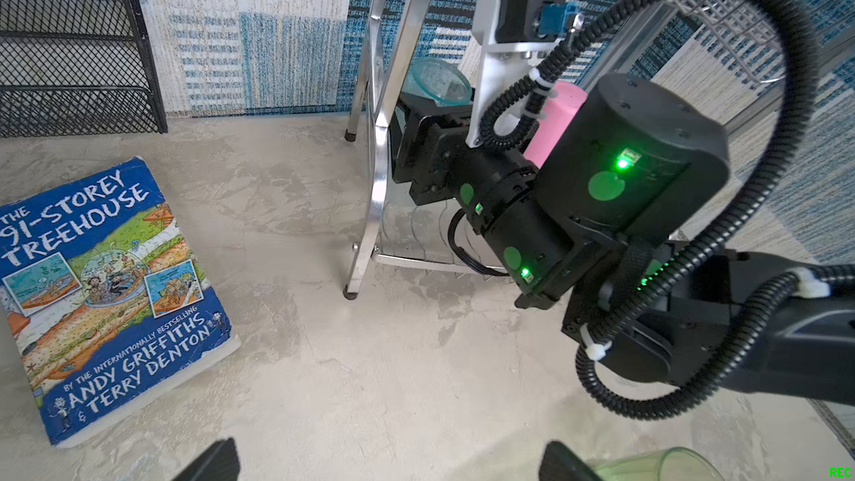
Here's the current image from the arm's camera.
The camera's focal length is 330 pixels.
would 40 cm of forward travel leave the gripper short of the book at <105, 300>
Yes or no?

No

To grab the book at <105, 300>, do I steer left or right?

left

